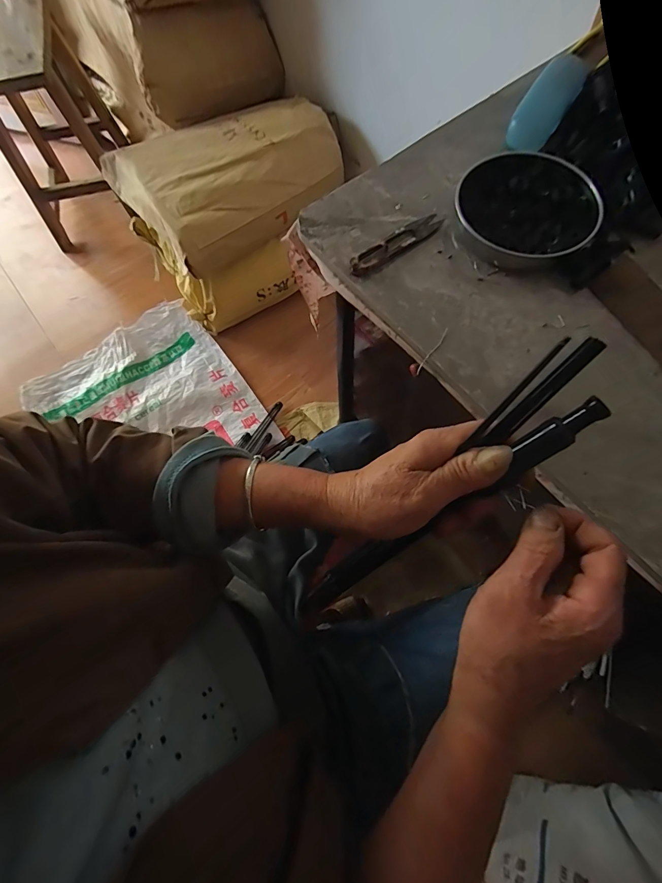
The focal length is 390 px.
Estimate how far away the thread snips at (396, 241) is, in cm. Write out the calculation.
Endpoints: (351, 274), (441, 217)
Real size ≈ 11.1 cm
Apparent size = √((441 − 351)² + (274 − 217)²) = 107 px
Distance from the camera = focal length × real size / apparent size = 390 × 11.1 / 107 = 40.5 cm
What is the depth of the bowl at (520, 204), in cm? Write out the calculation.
Endpoints: (455, 211), (605, 212)
Real size ≈ 15.4 cm
Apparent size = √((605 − 455)² + (212 − 211)²) = 150 px
Distance from the camera = focal length × real size / apparent size = 390 × 15.4 / 150 = 40.0 cm
